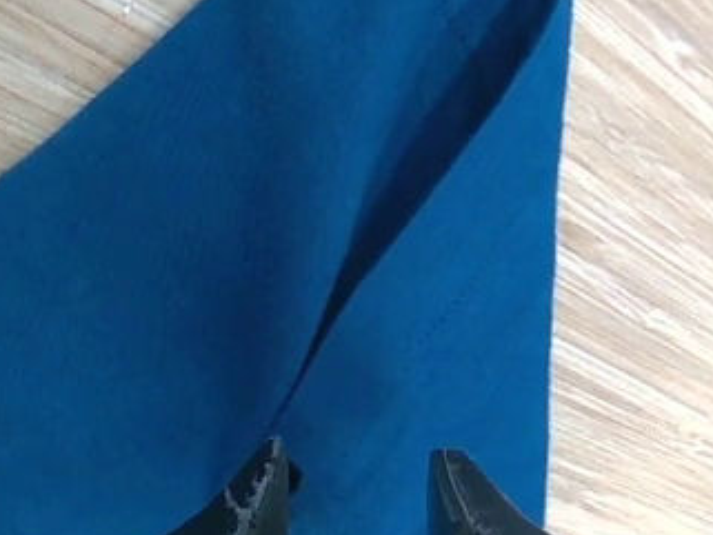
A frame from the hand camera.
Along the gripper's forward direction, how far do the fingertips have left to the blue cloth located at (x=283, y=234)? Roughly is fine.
3 centimeters forward.
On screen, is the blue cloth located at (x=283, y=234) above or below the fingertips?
Above.
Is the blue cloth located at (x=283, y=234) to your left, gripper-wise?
Yes
